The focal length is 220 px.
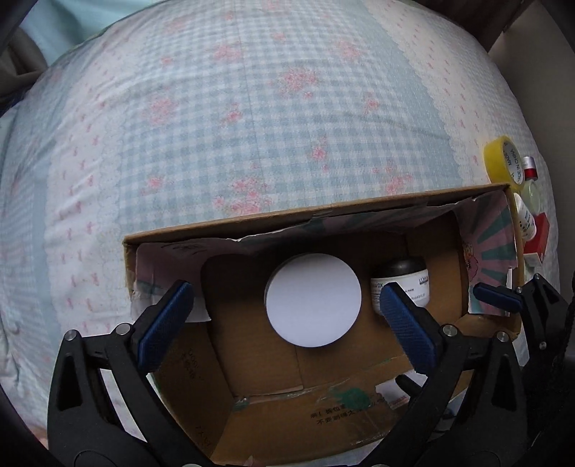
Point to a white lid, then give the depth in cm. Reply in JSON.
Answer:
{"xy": [312, 299], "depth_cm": 14.5}

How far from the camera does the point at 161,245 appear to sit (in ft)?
0.380

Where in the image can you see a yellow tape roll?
[503,165]

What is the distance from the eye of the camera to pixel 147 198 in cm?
19.7

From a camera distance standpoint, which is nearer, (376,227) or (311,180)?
(376,227)

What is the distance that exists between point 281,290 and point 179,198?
13.7 cm

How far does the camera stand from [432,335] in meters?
0.062

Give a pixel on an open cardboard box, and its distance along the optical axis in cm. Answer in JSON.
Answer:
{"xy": [323, 406], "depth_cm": 13.8}

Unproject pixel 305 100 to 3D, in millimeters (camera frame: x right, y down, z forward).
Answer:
(19, -136, 225)

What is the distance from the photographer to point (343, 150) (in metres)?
0.221

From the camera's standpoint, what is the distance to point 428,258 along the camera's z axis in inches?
8.33

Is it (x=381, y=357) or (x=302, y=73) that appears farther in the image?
(x=302, y=73)

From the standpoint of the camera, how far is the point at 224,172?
0.208 m

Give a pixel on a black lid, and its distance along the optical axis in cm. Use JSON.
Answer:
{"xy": [400, 266], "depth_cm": 17.3}

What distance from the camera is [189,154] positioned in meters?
0.207

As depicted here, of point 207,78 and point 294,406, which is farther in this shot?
point 207,78

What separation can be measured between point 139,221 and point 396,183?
281 mm

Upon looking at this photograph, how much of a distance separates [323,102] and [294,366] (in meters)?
0.287

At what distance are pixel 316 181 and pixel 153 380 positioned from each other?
0.691 ft

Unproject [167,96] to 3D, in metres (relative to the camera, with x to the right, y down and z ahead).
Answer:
(-0.151, -0.155, 0.215)

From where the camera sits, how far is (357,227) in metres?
0.172
